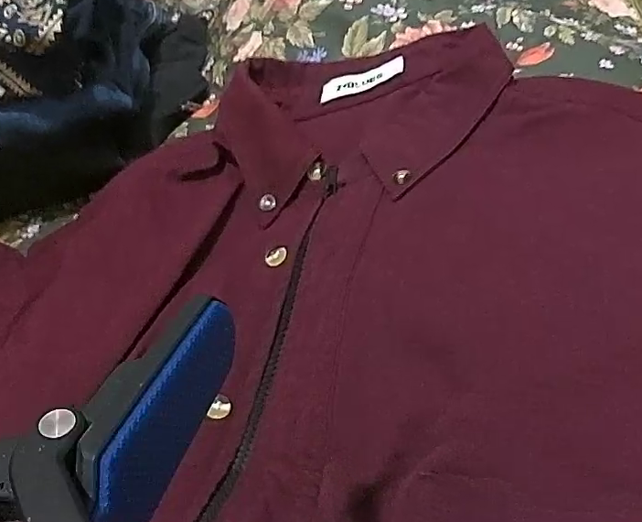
Measured from the camera, the farther of pixel x=473, y=242 and pixel x=615, y=23 is pixel x=615, y=23.
The Euclidean distance from pixel x=205, y=260 to pixel x=615, y=23 measures 46.5 centimeters.
The range from the camera to pixel x=205, y=260 is 32.0 centimeters.
The camera is separated from pixel x=120, y=246 by 33.8 centimeters.
How much farther pixel x=170, y=127 is than pixel x=396, y=364 from the camera: 22.6 centimeters.
Judging by eye, pixel x=381, y=136 is 32.3 centimeters from the camera.
